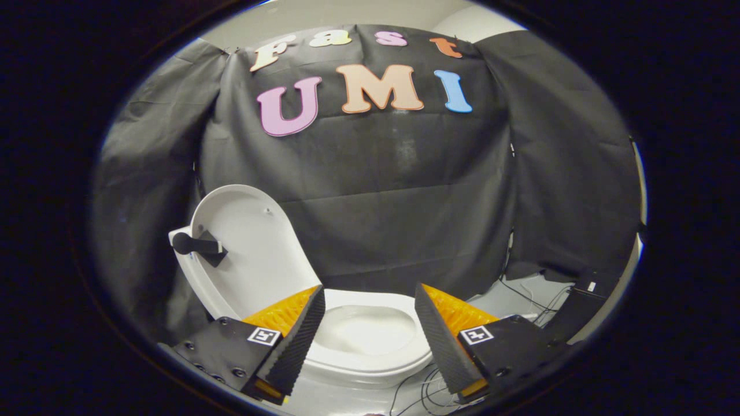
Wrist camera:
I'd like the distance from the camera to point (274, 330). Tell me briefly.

The range from the camera to point (274, 330) is 0.072m.

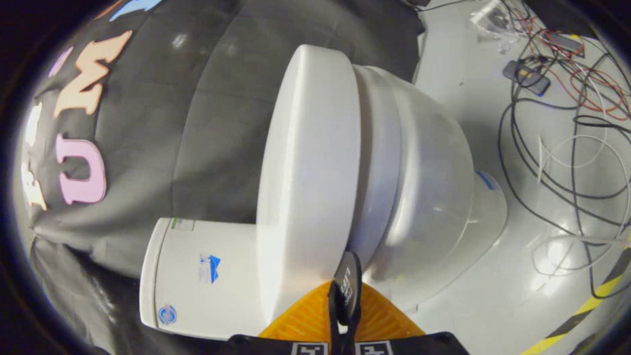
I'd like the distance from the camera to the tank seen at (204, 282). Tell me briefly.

The range from the camera to the tank seen at (204, 282) is 0.367m.

